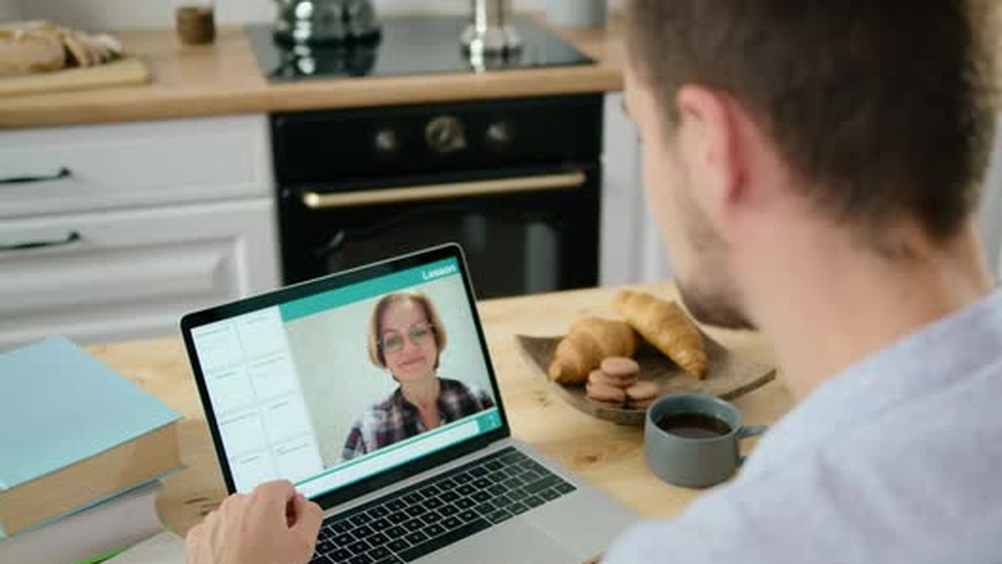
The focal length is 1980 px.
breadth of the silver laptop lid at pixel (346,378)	0.29 meters
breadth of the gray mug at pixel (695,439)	0.09 meters
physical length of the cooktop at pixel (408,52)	0.58 meters
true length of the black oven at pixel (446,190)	0.53 meters
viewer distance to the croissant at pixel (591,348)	2.18 meters
